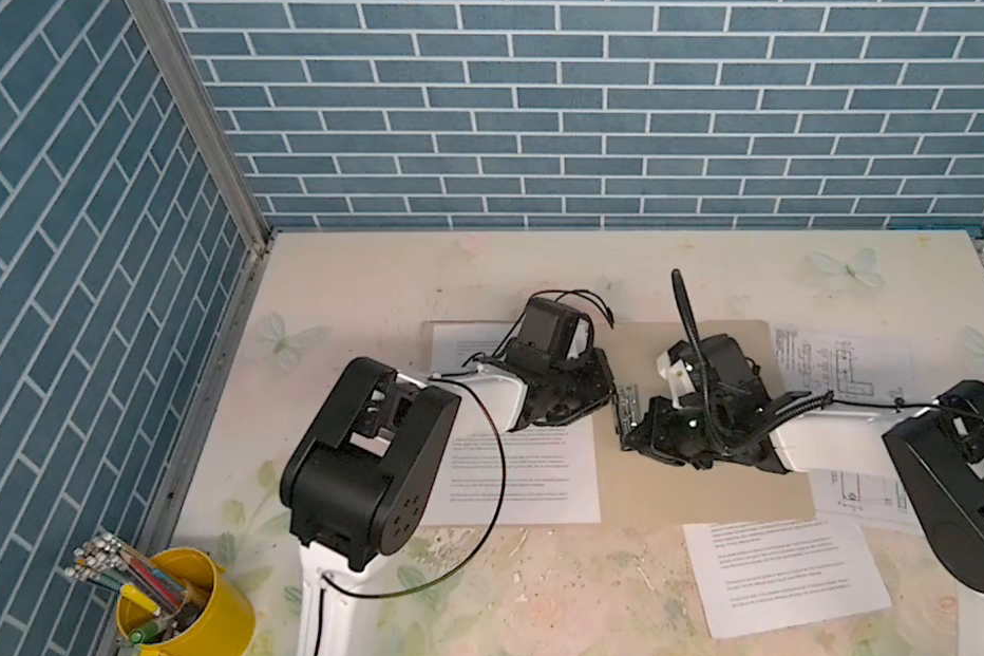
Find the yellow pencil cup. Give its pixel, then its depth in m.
(182, 614), 0.732 m
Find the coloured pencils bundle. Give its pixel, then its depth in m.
(151, 601), 0.756 m
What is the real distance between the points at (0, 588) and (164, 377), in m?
0.333
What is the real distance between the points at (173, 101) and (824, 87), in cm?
88.8
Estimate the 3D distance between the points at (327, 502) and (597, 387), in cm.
43.0
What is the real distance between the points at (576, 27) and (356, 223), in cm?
52.1
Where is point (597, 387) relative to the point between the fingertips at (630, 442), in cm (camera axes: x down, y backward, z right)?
-7.5, 4.5, -4.3
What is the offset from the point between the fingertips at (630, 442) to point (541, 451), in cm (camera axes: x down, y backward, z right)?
1.1, 0.6, -11.4
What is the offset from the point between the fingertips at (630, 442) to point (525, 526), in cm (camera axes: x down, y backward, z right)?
9.0, 6.0, -12.8
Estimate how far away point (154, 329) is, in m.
1.001
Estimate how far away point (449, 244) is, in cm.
123.4
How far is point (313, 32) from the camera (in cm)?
101.3
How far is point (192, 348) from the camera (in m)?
1.094
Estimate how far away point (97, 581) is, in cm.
72.8
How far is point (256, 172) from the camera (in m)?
1.196
